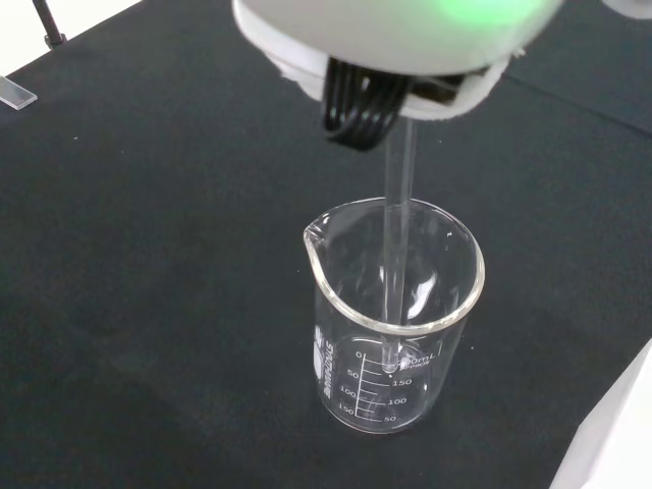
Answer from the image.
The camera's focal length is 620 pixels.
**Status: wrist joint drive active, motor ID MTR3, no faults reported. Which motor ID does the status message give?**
MTR3

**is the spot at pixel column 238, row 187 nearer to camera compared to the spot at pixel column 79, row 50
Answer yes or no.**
Yes

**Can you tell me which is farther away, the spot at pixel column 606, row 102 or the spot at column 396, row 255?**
The spot at pixel column 606, row 102

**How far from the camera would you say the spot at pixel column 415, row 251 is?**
274 millimetres

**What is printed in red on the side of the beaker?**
The markings on the beaker are white, not red, and they include a numbered volume scale.

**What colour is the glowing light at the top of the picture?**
Green

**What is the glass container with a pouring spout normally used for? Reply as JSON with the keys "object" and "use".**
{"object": "beaker", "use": "holding, mixing and roughly measuring liquids"}

